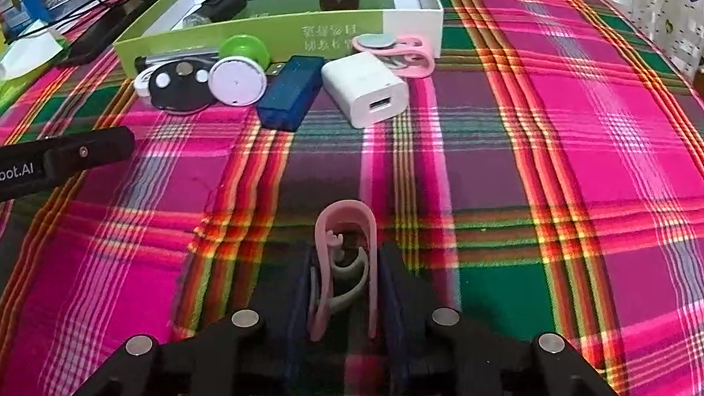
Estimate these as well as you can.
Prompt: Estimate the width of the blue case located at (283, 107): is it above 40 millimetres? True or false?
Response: False.

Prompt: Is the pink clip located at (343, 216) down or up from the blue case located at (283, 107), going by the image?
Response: down

